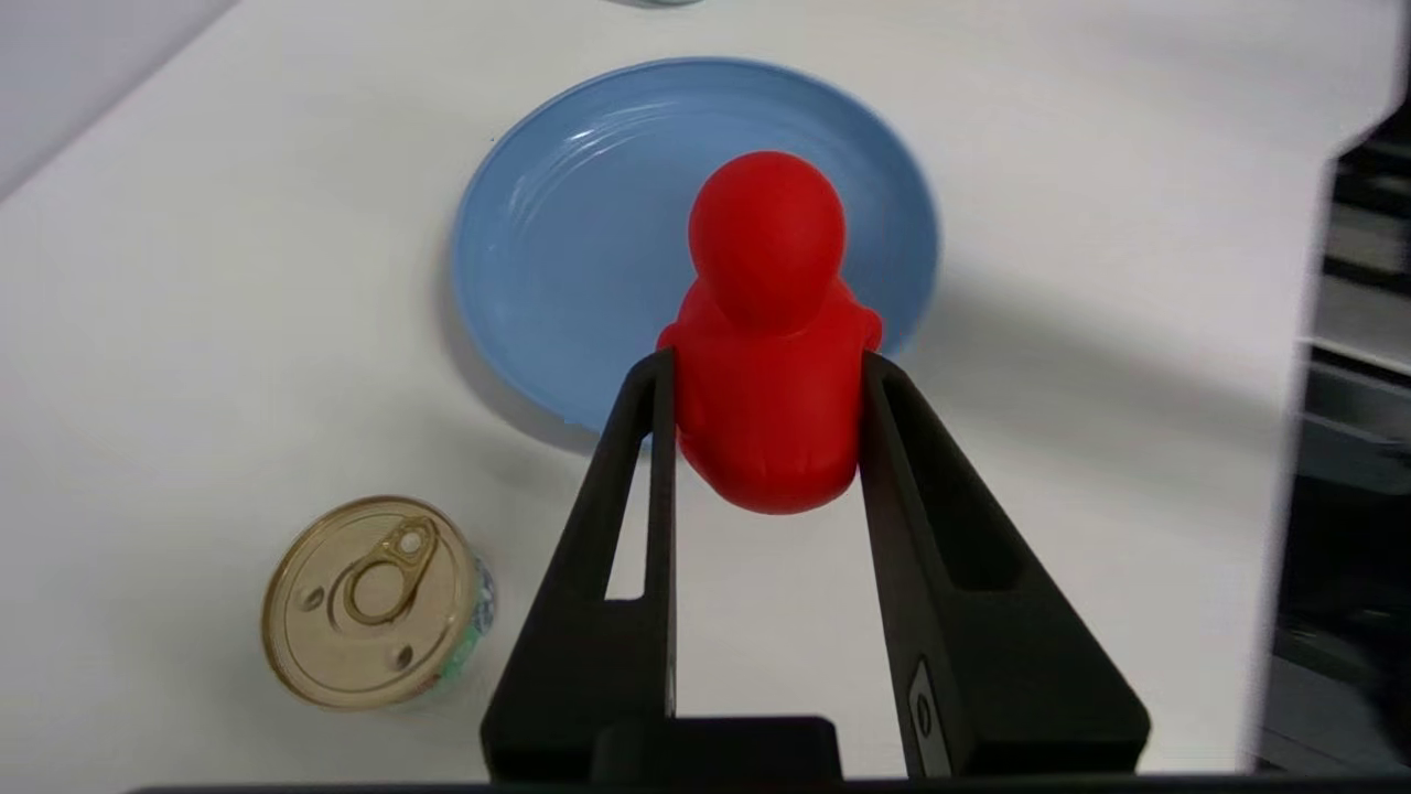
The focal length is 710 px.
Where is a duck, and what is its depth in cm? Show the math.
Position in the image: (767, 332)
Opposite edges: (738, 506), (803, 161)
Span in the image = sqrt((803 - 738)^2 + (506 - 161)^2) = 351 px
Actual span: about 5.3 cm
Depth = focal length * actual span / span in the image = 710 * 5.3 / 351 = 10.7 cm
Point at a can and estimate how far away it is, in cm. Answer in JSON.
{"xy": [368, 601], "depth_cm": 22.2}
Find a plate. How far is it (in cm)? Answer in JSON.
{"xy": [574, 221], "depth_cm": 32.3}
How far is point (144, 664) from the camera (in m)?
0.249
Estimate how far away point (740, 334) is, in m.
0.110
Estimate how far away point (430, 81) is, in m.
0.377
